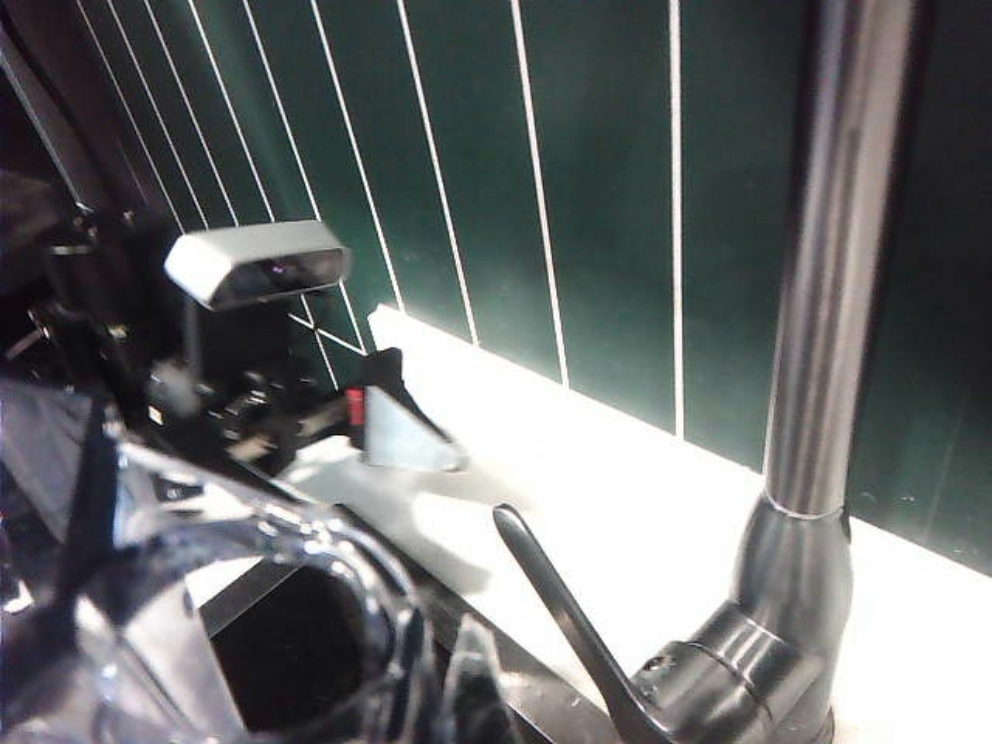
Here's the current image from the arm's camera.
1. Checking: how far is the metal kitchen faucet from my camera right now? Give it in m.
approx. 0.235 metres
